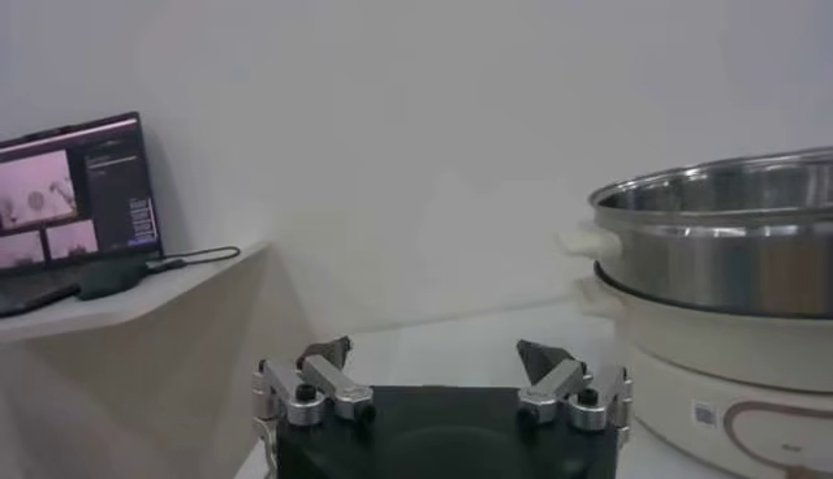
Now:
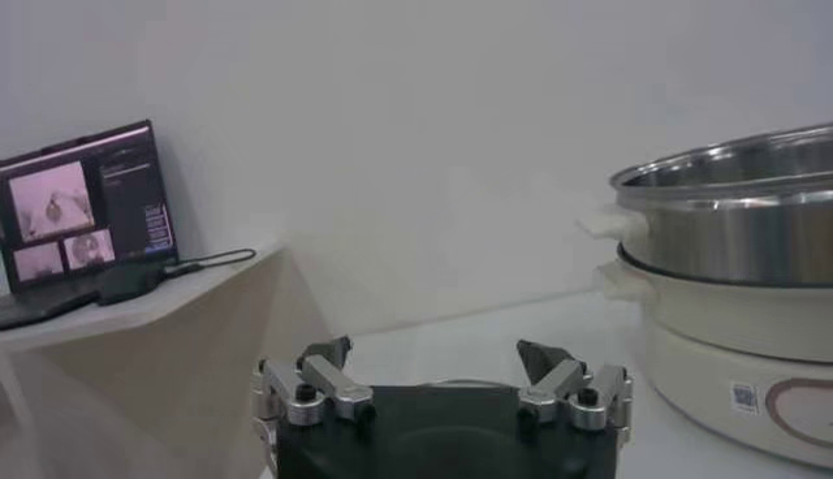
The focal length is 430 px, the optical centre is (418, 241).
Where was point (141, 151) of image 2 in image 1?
[128, 143]
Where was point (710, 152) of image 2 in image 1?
[686, 173]
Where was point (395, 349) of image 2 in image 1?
[376, 351]
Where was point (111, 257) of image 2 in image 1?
[93, 248]
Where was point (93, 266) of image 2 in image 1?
[74, 256]
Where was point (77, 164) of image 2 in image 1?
[61, 153]
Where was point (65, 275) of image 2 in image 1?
[46, 264]
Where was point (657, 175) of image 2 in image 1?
[635, 192]
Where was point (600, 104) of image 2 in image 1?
[587, 118]
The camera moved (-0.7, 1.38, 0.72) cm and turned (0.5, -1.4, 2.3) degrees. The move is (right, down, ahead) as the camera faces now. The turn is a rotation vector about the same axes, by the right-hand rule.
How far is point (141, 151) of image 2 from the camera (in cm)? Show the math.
Same point in image 1: (128, 143)
Lens distortion: small
Corrected for the turn = (128, 143) rotated by (-0.5, 1.4, -2.3) degrees = (140, 160)
Disparity in y = 160 - 151 = 9 px, too small to triangulate
Depth by eye ≈ 74.6 cm
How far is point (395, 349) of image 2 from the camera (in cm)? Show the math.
Same point in image 1: (376, 351)
Lens distortion: small
Corrected for the turn = (376, 351) rotated by (-0.5, 1.4, -2.3) degrees = (391, 356)
Disparity in y = 356 - 349 = 7 px, too small to triangulate
Depth by eye ≈ 69.2 cm
